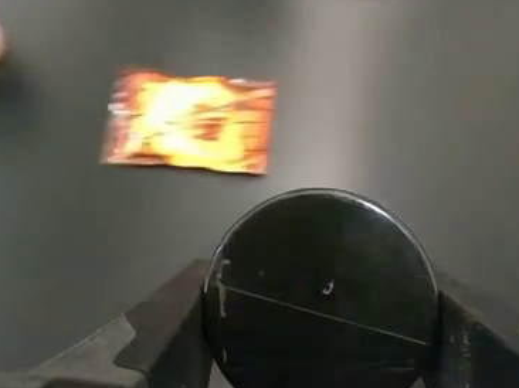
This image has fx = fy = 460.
How long is the orange packet seen at (189,122), measured along its longest visible side? Answer in meters. Return JSON.
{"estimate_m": 0.123}
i wonder if the orange packet seen at (189,122) is wider than 0.033 m
Return JSON.
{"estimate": true}
